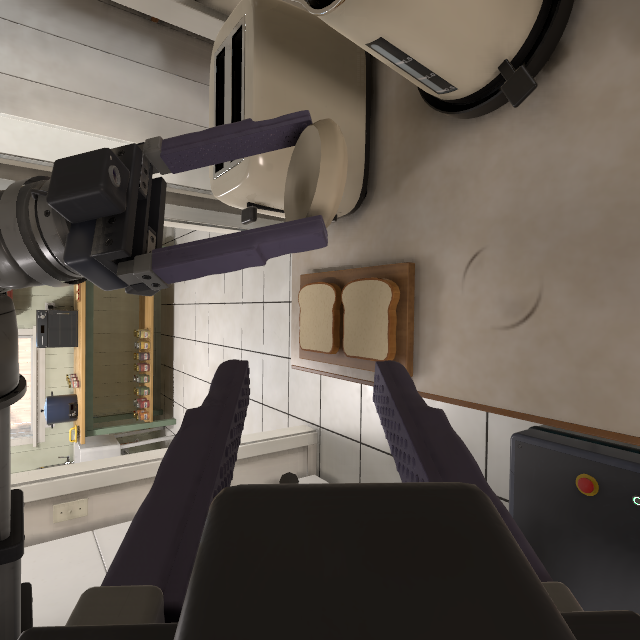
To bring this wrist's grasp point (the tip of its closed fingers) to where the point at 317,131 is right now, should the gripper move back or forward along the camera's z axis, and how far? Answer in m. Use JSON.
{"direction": "forward", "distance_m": 0.068}

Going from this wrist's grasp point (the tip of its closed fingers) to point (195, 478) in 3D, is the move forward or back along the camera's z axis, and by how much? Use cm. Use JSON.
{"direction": "back", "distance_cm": 7.1}

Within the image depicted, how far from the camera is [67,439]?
4.334 metres

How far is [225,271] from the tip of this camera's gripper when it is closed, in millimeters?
108

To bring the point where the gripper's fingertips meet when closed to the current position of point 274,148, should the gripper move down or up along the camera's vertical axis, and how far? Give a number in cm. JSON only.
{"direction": "up", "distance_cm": 13.5}

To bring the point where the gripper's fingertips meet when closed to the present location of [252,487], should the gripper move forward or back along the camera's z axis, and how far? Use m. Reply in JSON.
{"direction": "back", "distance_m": 0.120}

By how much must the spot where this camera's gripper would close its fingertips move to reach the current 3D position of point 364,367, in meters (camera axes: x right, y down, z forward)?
(0.068, 0.046, 0.453)

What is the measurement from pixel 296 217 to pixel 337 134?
0.052 m

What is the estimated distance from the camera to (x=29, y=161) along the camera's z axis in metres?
1.466

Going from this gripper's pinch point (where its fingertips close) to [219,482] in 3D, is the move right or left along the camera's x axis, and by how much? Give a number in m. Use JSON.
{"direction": "left", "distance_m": 0.021}

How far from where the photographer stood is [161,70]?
1.809 m

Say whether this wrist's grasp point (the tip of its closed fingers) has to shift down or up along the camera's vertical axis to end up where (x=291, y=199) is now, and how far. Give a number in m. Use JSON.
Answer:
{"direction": "up", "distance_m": 0.099}

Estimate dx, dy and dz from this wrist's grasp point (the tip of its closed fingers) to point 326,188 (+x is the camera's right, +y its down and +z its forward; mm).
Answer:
(7, -93, 61)

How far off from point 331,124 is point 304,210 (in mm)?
48

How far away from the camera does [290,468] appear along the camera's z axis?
2.222m

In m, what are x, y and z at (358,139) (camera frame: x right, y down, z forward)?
(0.055, -0.257, 0.608)

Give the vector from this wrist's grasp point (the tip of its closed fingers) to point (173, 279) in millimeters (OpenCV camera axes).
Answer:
(-82, -47, 83)

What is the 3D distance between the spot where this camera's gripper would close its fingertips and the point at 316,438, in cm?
221.3

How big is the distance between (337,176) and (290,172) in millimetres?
58

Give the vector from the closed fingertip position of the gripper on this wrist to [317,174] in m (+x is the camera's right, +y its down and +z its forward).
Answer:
(0.002, -0.102, 0.063)
